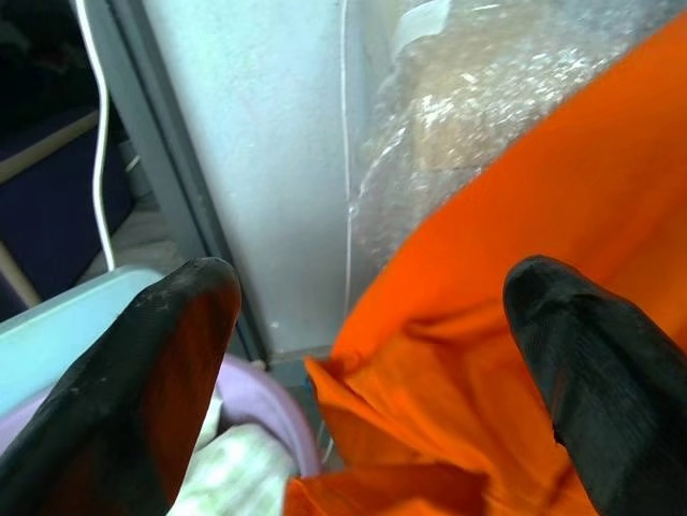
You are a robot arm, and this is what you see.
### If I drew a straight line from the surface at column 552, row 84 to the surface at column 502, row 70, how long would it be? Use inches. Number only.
1.0

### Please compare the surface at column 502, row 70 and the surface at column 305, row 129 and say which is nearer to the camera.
surface at column 502, row 70

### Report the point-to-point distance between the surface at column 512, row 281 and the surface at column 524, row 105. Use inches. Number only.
6.1

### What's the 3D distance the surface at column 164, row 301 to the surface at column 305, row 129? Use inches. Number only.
29.4

